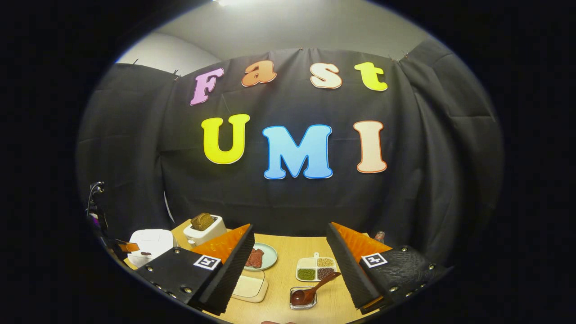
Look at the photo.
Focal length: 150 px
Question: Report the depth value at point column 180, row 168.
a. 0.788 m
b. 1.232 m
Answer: a

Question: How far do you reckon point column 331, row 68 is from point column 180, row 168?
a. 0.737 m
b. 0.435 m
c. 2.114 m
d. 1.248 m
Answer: d

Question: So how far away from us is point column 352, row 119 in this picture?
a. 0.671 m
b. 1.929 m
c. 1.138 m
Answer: a

